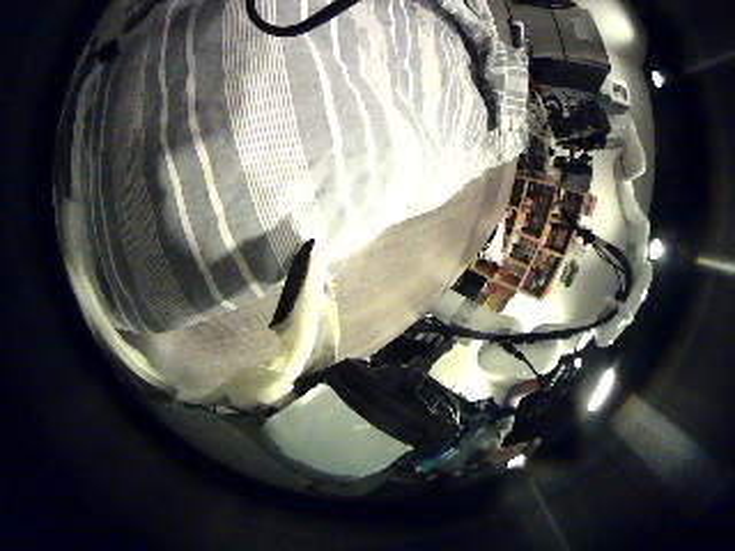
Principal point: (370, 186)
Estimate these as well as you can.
between point <492, 58> and point <327, 216> which is further from camera point <492, 58>
What's the distance from my viewpoint to point <396, 322>? 21 centimeters
Tell me the distance from the viewpoint to point <377, 308>. 17 centimeters
